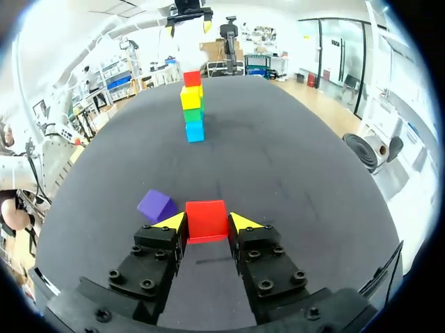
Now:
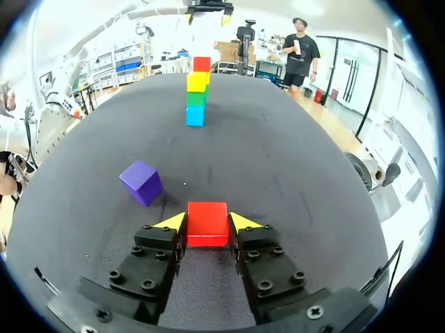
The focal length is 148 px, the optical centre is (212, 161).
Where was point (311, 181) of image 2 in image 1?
[314, 178]
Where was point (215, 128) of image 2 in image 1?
[216, 140]
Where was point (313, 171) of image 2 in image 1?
[315, 168]
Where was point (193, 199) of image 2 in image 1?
hidden
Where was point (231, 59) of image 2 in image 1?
[219, 58]
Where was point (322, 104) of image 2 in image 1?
[316, 87]
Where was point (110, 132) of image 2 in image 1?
[115, 159]
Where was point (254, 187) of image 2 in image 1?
[261, 195]
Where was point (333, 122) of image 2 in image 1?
[330, 104]
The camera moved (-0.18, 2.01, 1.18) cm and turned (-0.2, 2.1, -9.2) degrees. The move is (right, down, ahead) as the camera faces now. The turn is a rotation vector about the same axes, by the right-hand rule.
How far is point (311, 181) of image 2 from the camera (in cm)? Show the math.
In image 1: (314, 178)
Lens distortion: too large to triangulate
Estimated depth ≈ 17.3 cm
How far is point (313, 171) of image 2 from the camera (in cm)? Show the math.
In image 1: (315, 168)
Lens distortion: too large to triangulate
Estimated depth ≈ 18.6 cm
